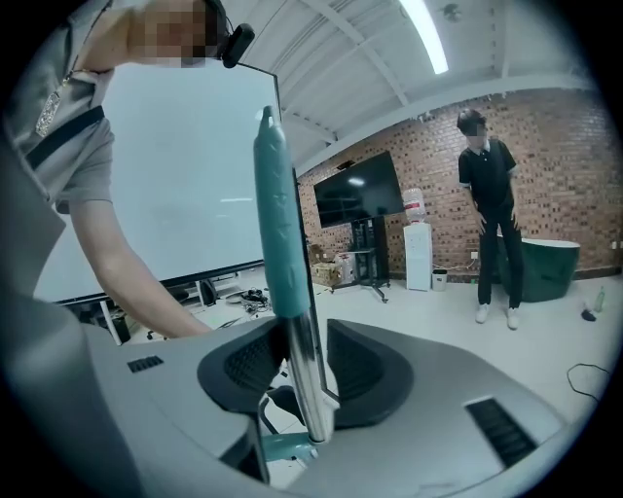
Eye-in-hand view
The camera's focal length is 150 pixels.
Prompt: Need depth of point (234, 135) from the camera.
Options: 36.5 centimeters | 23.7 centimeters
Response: 36.5 centimeters

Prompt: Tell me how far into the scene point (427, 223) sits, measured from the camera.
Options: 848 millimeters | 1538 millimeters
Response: 1538 millimeters

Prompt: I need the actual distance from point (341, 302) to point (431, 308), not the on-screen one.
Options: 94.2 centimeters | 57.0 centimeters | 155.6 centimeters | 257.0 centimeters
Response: 94.2 centimeters

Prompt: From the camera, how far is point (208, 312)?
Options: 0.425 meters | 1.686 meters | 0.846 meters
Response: 1.686 meters

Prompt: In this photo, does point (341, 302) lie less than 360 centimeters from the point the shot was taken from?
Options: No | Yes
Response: Yes

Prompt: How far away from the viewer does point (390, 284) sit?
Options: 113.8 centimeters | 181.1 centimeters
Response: 181.1 centimeters

